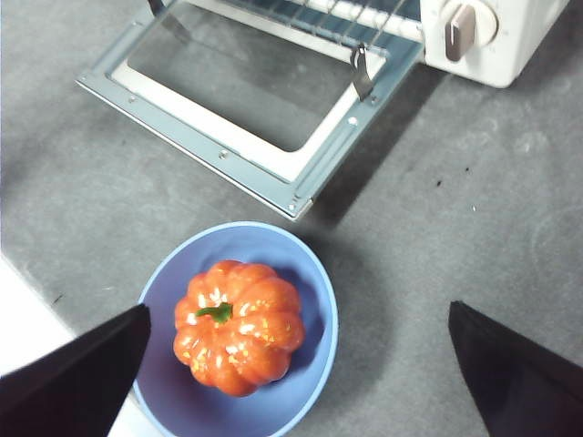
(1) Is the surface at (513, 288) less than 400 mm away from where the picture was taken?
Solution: Yes
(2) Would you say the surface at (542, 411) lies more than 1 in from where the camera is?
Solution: Yes
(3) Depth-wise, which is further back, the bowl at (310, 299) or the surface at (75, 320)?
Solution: The surface at (75, 320) is deeper.
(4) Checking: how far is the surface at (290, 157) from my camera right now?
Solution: That's 30.1 cm.
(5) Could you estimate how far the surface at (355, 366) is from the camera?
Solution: Maybe 27.1 cm.
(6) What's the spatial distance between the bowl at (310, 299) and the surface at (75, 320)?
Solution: I get 20.8 cm.
